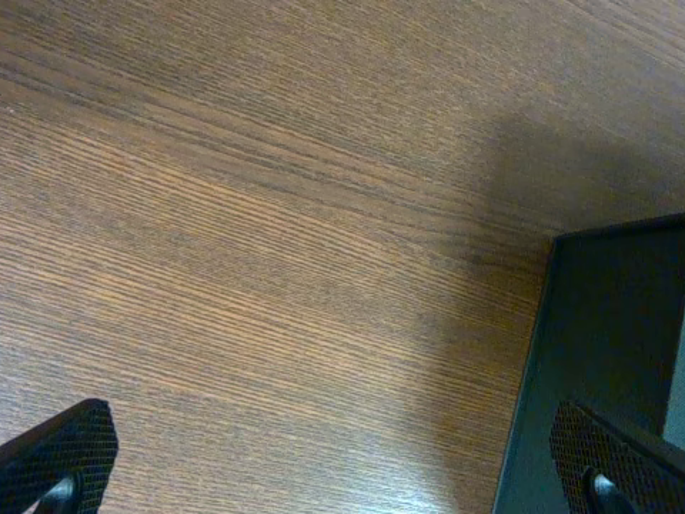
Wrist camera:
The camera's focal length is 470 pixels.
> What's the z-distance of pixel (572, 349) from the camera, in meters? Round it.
The camera is 0.23 meters from pixel (572, 349).
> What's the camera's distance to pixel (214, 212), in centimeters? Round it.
22 centimeters.
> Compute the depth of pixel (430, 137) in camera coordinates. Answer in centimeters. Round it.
The camera is 25 centimeters from pixel (430, 137).
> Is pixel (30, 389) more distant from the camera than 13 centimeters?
Yes.
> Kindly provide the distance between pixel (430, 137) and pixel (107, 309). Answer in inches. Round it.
I'd say 7 inches.
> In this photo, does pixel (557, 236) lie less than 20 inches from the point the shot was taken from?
Yes.
